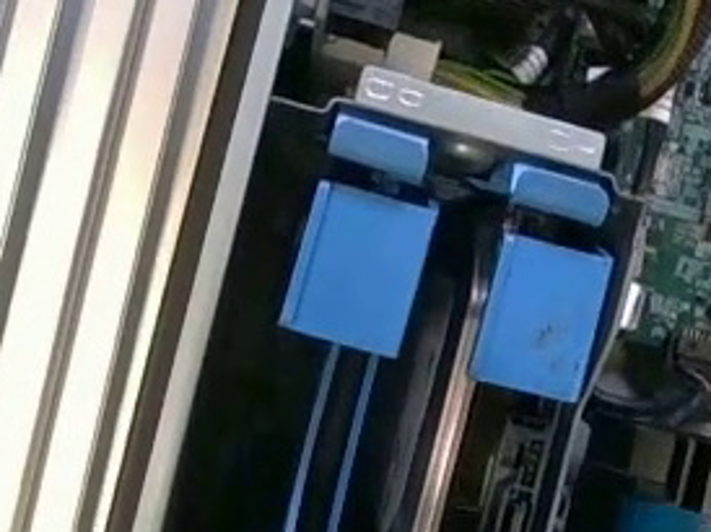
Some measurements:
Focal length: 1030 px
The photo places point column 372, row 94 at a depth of 0.18 m.
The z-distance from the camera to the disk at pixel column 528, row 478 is 0.18 m.
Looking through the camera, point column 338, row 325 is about 0.18 m away.
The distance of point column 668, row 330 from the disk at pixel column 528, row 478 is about 0.15 m.
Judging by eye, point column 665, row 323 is 0.32 m from the camera.
